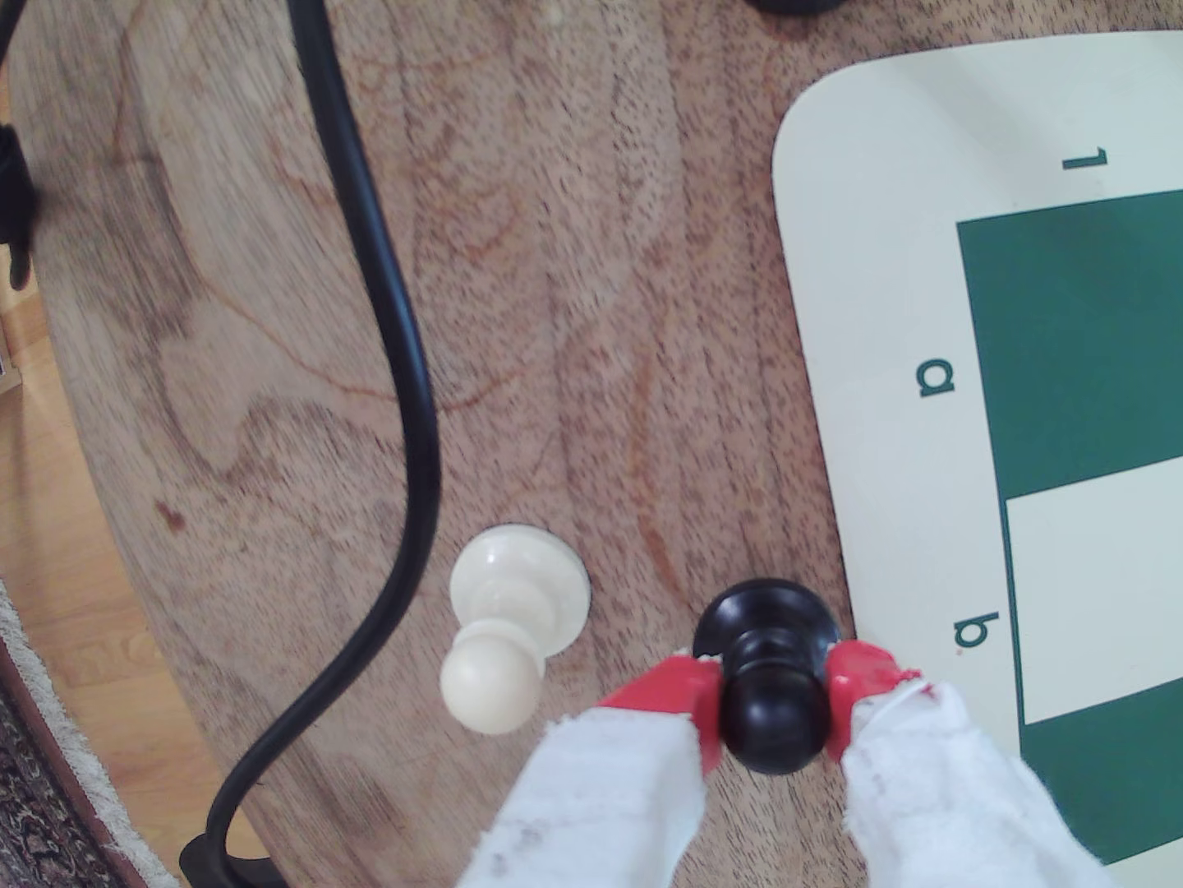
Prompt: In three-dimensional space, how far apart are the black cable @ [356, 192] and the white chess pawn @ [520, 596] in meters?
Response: Close to 0.057 m.

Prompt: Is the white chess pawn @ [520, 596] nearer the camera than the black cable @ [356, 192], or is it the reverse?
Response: The black cable, by the look of it.

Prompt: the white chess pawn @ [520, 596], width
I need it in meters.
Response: The white chess pawn @ [520, 596]: about 0.015 m.

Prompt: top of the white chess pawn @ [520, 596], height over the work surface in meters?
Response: Its top is 0.030 m up.

